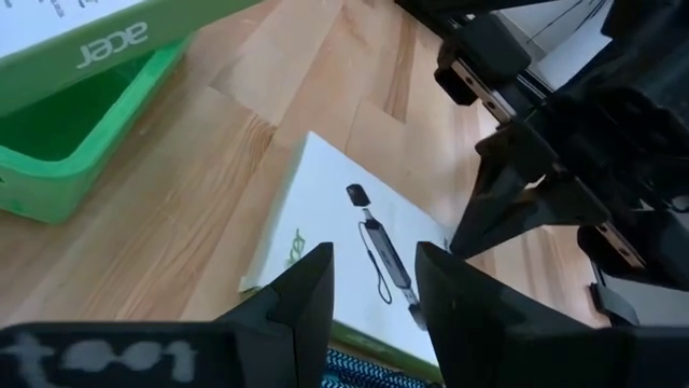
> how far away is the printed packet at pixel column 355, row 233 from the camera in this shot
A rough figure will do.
0.17 m
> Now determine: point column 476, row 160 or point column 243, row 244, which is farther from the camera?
point column 476, row 160
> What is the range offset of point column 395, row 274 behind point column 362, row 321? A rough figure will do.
0.02 m
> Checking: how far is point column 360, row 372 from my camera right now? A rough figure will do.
0.14 m
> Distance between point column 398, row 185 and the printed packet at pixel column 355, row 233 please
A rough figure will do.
0.08 m
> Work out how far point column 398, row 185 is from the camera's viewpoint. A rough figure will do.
0.24 m
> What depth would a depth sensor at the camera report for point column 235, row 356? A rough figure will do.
0.04 m
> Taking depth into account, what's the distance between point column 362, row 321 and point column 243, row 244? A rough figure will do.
0.06 m
